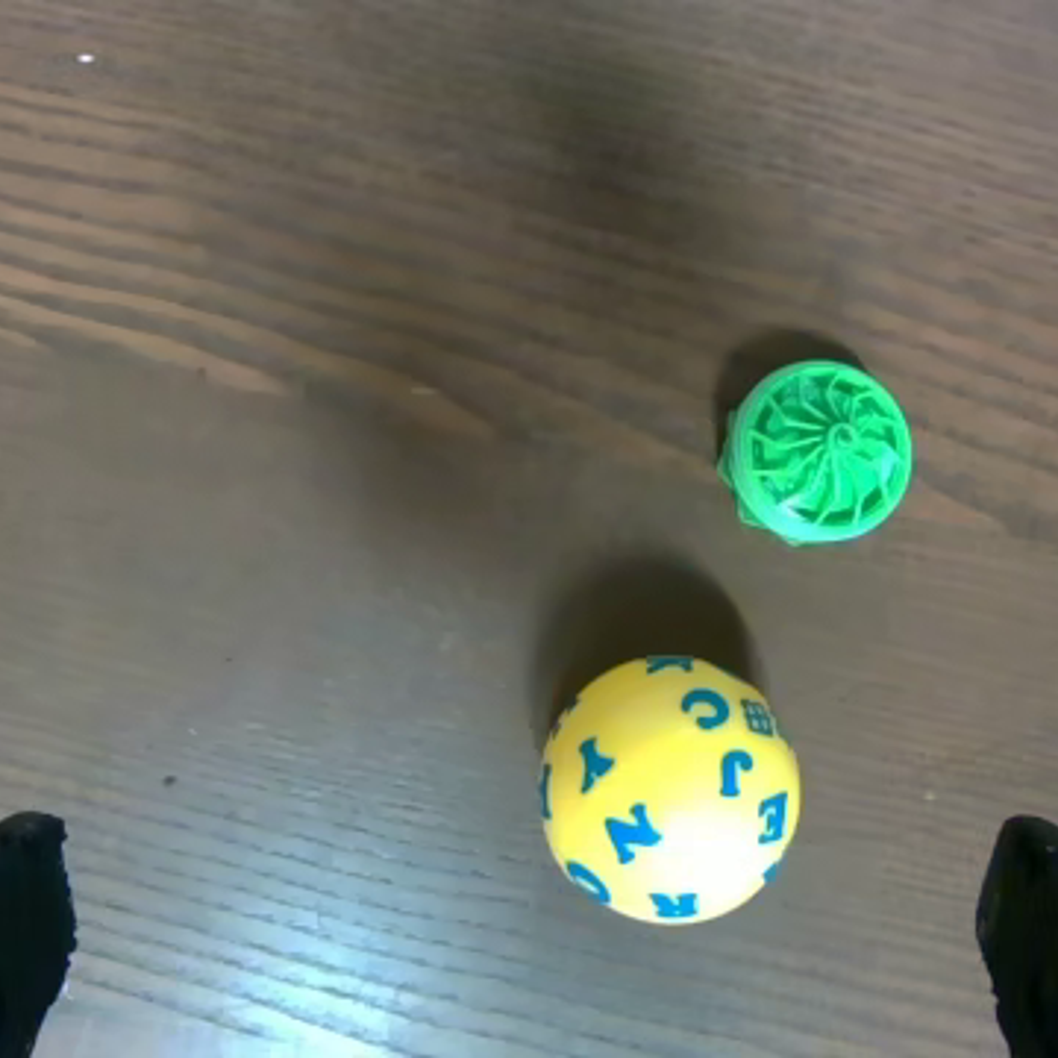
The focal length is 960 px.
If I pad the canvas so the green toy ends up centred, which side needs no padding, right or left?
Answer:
Left.
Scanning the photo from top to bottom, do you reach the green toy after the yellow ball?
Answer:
No.
